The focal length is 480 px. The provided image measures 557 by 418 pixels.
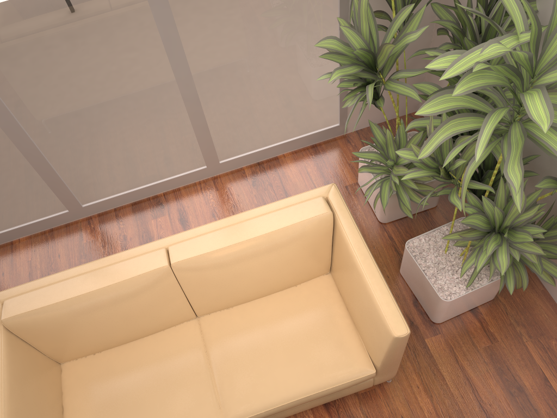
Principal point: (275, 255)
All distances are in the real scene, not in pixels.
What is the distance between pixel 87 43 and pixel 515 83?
2085mm

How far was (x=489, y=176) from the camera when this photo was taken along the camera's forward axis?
2.36 m

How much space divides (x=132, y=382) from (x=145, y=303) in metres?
0.42

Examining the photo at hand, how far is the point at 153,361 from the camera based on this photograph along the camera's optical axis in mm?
2433

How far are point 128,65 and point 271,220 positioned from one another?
124 centimetres

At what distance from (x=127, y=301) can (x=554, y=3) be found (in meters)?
1.95

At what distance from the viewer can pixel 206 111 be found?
3062 mm

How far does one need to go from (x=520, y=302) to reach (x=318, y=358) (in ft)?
4.36

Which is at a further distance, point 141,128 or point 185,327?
point 141,128

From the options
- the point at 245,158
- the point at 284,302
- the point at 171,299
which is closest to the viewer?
the point at 171,299

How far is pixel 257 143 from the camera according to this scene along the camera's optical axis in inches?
135

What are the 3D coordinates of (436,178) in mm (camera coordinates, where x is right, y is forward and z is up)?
(665, 1976, 316)

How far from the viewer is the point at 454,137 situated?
2630mm

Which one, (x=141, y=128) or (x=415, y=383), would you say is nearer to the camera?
(x=415, y=383)

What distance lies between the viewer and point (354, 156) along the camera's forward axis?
3.51 meters

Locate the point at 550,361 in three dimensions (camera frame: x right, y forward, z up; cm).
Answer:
(150, 261, -57)

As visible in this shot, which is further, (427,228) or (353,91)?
(427,228)

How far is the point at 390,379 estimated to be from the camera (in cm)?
261

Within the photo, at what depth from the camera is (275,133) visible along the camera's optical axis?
3400 mm

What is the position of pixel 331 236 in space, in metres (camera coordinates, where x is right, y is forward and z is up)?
(0.28, 2.38, 0.09)

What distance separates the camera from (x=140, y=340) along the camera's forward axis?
8.24ft

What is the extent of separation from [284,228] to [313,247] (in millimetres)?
211

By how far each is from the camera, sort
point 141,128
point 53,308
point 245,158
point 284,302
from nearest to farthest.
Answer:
point 53,308 < point 284,302 < point 141,128 < point 245,158
